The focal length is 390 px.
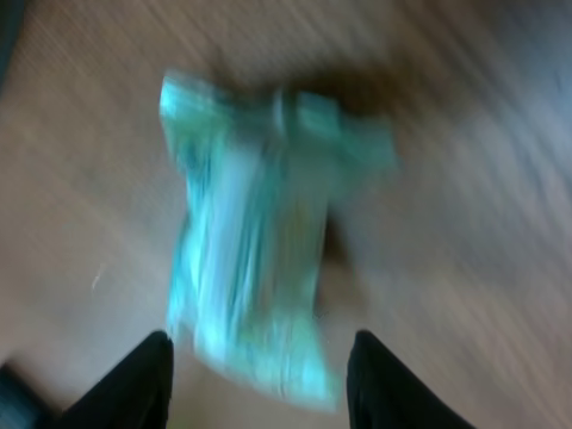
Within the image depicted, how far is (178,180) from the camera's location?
0.546 feet

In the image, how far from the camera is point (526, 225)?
13.4 cm

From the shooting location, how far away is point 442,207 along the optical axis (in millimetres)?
139

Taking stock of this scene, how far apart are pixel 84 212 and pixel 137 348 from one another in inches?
5.42

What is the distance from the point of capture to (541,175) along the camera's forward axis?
12.6 cm

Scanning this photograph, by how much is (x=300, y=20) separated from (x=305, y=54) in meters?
0.01

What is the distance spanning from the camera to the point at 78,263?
0.689 ft

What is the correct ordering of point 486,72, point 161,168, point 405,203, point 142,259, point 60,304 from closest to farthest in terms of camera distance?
1. point 486,72
2. point 405,203
3. point 161,168
4. point 142,259
5. point 60,304

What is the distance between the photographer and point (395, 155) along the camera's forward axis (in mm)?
136

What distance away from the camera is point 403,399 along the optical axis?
64 mm

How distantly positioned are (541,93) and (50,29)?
0.18 metres

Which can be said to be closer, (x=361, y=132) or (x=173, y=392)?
(x=361, y=132)

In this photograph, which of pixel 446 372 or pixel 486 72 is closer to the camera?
pixel 486 72

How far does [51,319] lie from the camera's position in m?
0.24

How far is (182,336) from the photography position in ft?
0.68

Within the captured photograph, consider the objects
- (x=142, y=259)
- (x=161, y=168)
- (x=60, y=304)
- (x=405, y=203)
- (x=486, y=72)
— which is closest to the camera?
(x=486, y=72)

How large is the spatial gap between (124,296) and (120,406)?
0.16 m

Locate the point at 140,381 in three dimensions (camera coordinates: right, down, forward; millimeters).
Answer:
(-26, 30, 67)

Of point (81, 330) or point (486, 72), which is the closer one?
point (486, 72)

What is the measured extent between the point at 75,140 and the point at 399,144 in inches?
5.62

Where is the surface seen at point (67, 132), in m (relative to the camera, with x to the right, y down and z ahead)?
(-0.103, -0.038, 0.173)

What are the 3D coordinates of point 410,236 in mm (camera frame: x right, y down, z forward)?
(46, 8, 147)

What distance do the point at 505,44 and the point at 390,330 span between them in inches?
4.41
